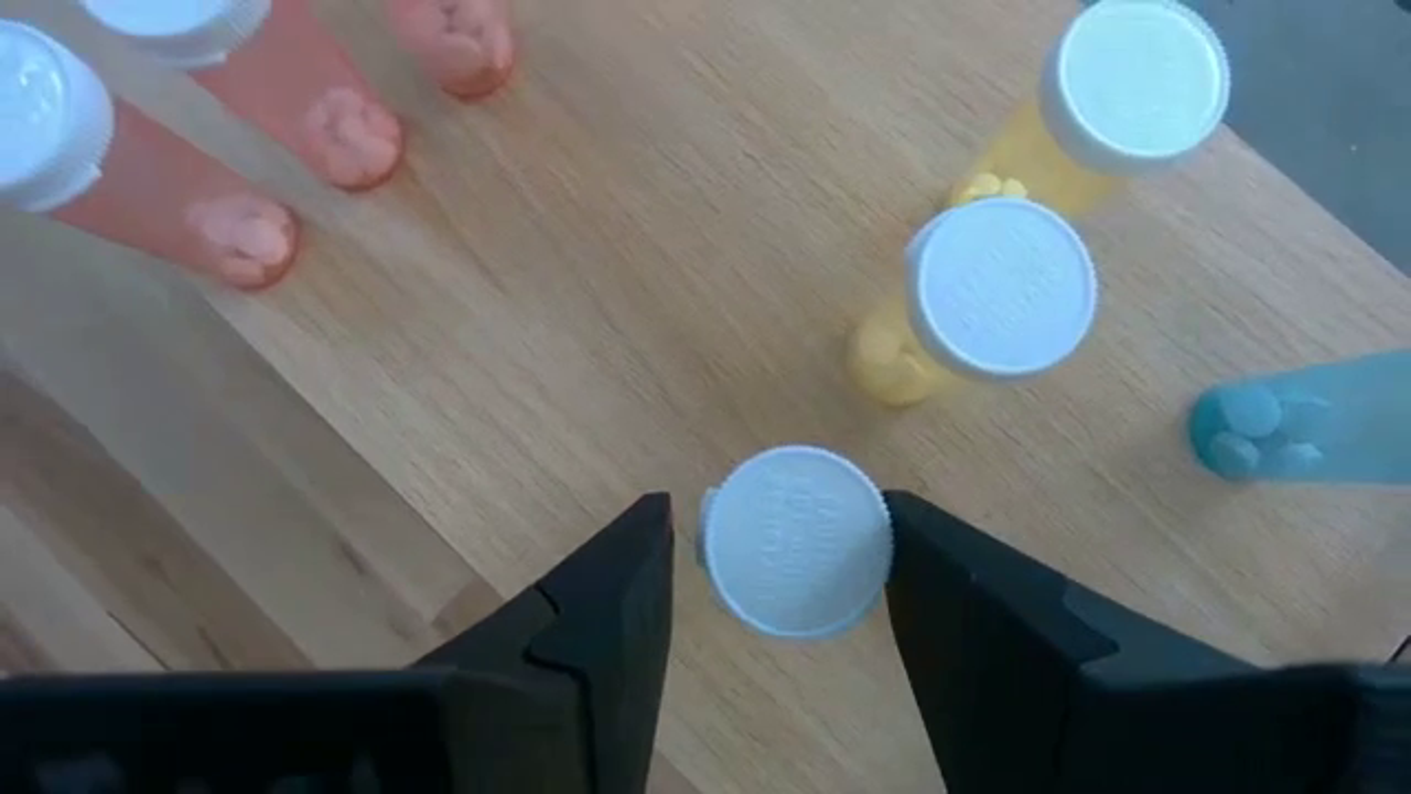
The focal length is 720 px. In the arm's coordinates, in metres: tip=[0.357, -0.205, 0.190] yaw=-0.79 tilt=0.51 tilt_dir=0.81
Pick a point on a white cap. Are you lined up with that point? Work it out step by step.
White cap: at (796, 526)
Going straight down, the gripper lands at: (789, 518)
Offset right in the picture ≈ 0.000 m
Offset up in the picture ≈ 0.000 m
Picture right, in the arm's axes = (cos(yaw), sin(yaw)) = (cos(-0.79), sin(-0.79)) = (0.704, -0.710)
Picture up, in the arm's axes = (-sin(yaw), cos(yaw)) = (0.710, 0.704)
Move = offset right · picture right + offset up · picture up = 0.000 · (0.704, -0.710) + 0.000 · (0.710, 0.704) = (0.000, 0.000) m
Target = tip + move = (0.357, -0.205) + (0.000, 0.000) = (0.357, -0.205) m
Distance to move = √(0.000² + 0.000²) = 0.000 m
Lined up (within 0.02 m)? 0.000 < 0.02, so yes
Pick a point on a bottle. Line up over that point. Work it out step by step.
Bottle: at (100, 168)
Going straight down, the gripper lands at: (789, 518)
Offset right in the picture ≈ -0.106 m
Offset up in the picture ≈ 0.053 m
Picture right, in the arm's axes = (cos(yaw), sin(yaw)) = (cos(-0.79), sin(-0.79)) = (0.704, -0.710)
Picture up, in the arm's axes = (-sin(yaw), cos(yaw)) = (0.710, 0.704)
Move = offset right · picture right + offset up · picture up = -0.106 · (0.704, -0.710) + 0.053 · (0.710, 0.704) = (-0.037, 0.113) m
Target = tip + move = (0.357, -0.205) + (-0.037, 0.113) = (0.320, -0.092) m
Distance to move = √((-0.037)² + 0.113²) = 0.119 m
Lined up before the move (within 0.02 m)? 0.119 ≥ 0.02, so no
